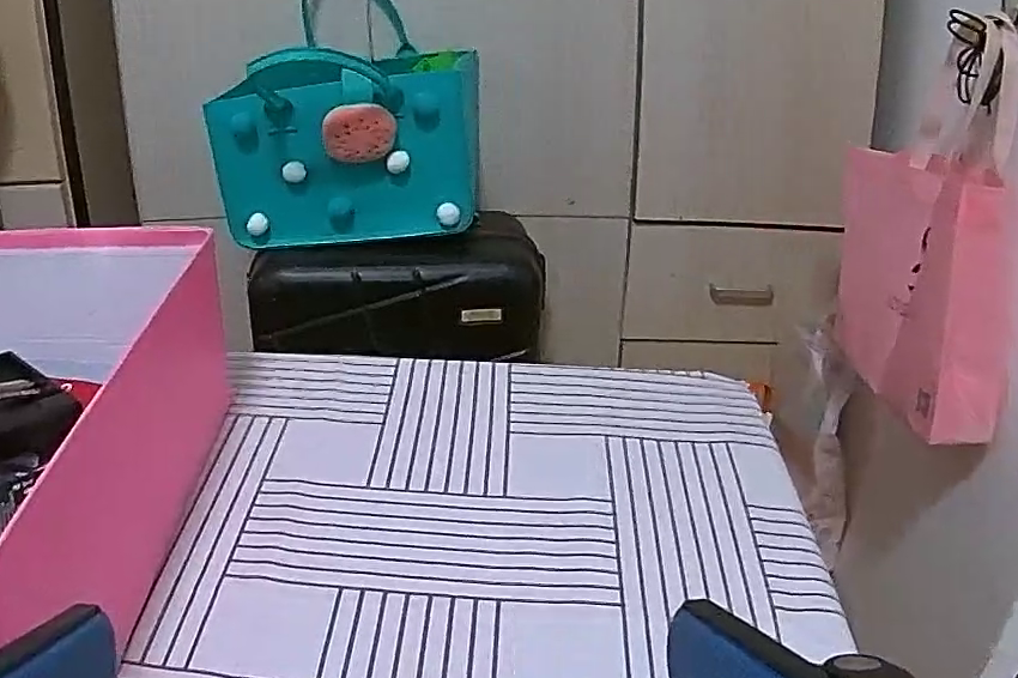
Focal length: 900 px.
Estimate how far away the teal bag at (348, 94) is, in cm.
103.7
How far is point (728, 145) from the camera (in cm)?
112.0
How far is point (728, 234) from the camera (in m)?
1.191
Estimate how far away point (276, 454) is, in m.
0.488
